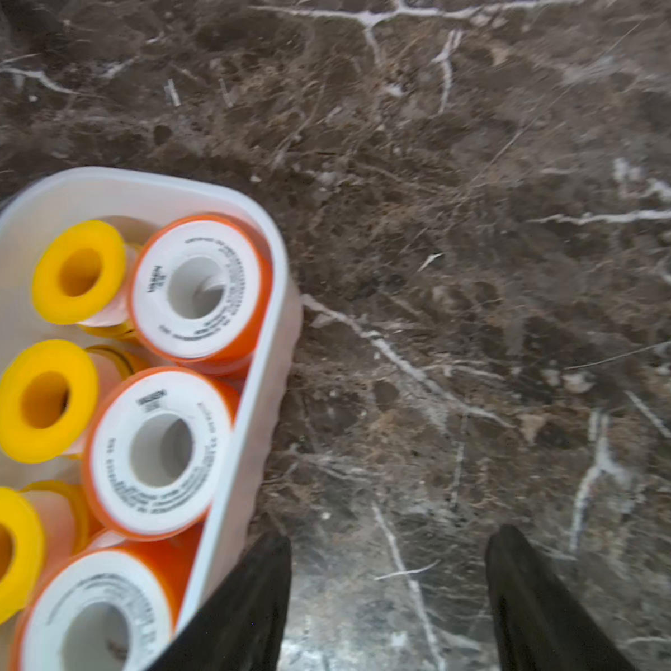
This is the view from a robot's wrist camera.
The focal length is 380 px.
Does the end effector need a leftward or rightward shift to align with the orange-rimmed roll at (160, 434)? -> left
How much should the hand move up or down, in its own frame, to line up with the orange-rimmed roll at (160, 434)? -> 1.5 in down
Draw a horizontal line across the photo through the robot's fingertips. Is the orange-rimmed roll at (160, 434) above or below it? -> above
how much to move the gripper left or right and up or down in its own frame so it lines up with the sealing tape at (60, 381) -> 7.0 in left; 0.9 in down
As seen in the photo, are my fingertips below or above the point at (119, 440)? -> below
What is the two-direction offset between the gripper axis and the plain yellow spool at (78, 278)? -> 7.1 in left; 0.7 in up
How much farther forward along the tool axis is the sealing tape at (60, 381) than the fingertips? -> 4.1 in
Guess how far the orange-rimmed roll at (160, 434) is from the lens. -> 7.3 in
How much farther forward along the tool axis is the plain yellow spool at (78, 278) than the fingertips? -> 5.7 in
